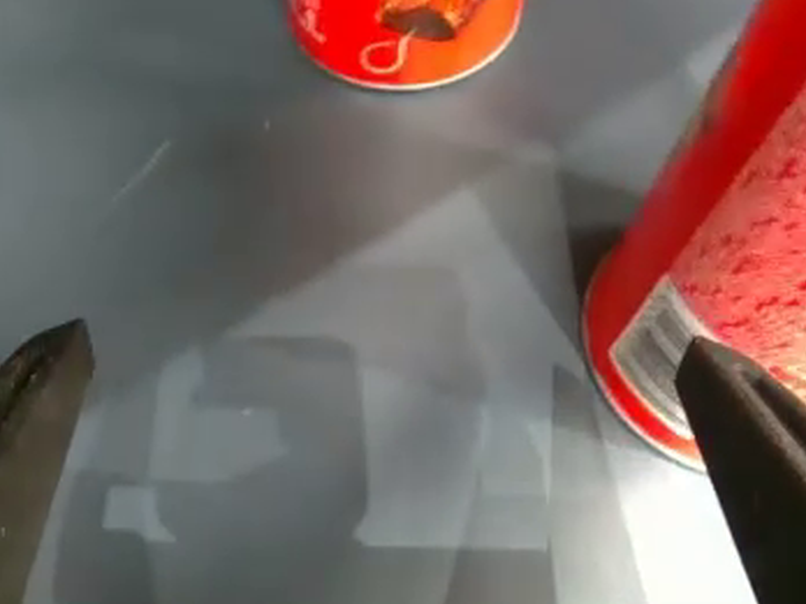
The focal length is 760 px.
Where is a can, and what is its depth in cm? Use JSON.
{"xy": [399, 31], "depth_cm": 18.9}
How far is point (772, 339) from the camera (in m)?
0.124
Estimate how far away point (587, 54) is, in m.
0.207
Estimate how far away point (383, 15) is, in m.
0.188
